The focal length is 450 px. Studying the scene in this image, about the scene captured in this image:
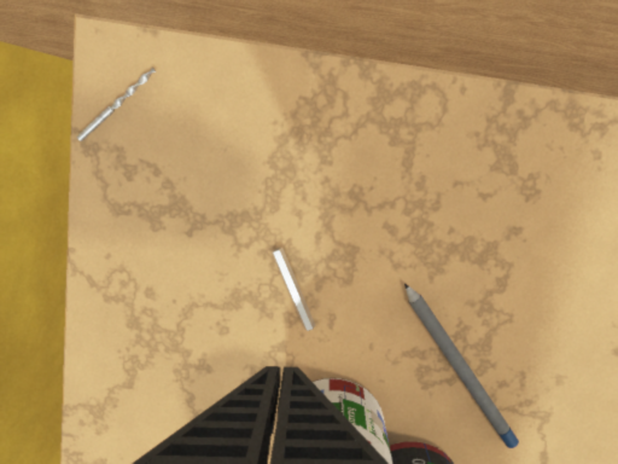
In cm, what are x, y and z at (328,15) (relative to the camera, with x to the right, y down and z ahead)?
(4.8, -51.8, 108.7)

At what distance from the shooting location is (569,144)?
258 mm

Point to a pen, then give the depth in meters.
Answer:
[461,367], 0.281 meters

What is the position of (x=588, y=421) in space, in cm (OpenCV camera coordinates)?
(18.2, 12.3, 29.6)

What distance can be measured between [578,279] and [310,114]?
18.9cm

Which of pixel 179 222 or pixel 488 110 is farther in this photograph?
pixel 179 222

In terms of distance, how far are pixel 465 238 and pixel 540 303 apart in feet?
0.21

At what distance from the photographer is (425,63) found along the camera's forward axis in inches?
43.40

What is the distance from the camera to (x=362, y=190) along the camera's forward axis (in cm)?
26.9

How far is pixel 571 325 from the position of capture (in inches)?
11.11

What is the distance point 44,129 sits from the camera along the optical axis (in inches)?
30.50

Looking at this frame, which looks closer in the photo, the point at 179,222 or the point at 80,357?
the point at 179,222

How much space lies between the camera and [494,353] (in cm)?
28.8

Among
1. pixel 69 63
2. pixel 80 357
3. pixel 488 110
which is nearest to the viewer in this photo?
pixel 488 110

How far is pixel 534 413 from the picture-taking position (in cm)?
29.6

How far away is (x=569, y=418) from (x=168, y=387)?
264 millimetres

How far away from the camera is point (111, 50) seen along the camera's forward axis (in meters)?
0.26

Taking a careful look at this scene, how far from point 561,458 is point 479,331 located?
0.11m
